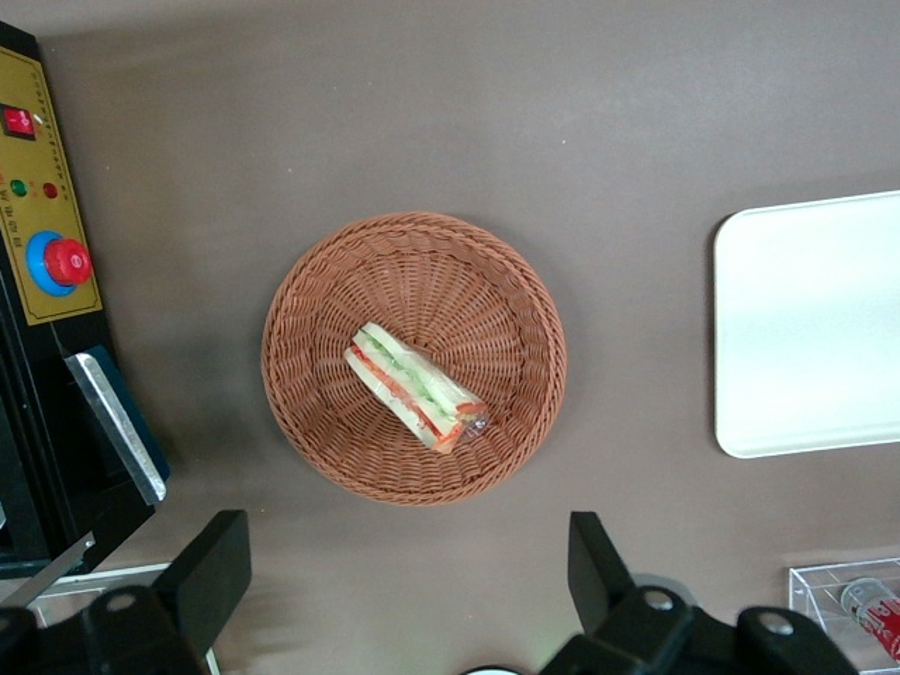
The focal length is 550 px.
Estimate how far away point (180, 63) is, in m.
0.512
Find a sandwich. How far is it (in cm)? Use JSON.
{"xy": [416, 387], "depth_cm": 48.9}
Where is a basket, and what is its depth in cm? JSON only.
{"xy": [311, 303], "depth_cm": 54.0}
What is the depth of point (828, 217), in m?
0.532
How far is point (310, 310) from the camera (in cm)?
54.4
